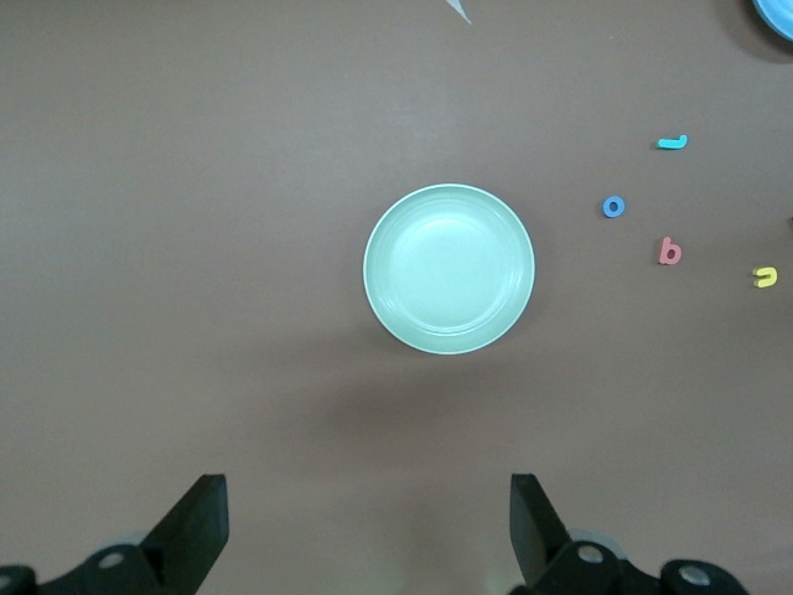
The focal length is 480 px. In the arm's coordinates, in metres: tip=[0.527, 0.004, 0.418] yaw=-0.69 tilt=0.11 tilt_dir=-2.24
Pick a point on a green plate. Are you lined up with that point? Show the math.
Green plate: pixel (449, 269)
Where the gripper would land: (390, 284)
Offset right in the picture: about 0.070 m
Offset up in the picture: about 0.015 m
Picture right, in the arm's axes = (cos(yaw), sin(yaw)) = (cos(-0.69), sin(-0.69)) = (0.771, -0.637)
Picture up, in the arm's axes = (-sin(yaw), cos(yaw)) = (0.637, 0.771)
Move = offset right * picture right + offset up * picture up = 0.070 * (0.771, -0.637) + 0.015 * (0.637, 0.771) = (0.064, -0.033) m
Target = tip + move = (0.527, 0.004) + (0.064, -0.033) = (0.591, -0.029) m
Distance to move = sqrt(0.064^2 + (-0.033)^2) = 0.072 m
Lined up (within 0.02 m)? 0.072 >= 0.02, so no
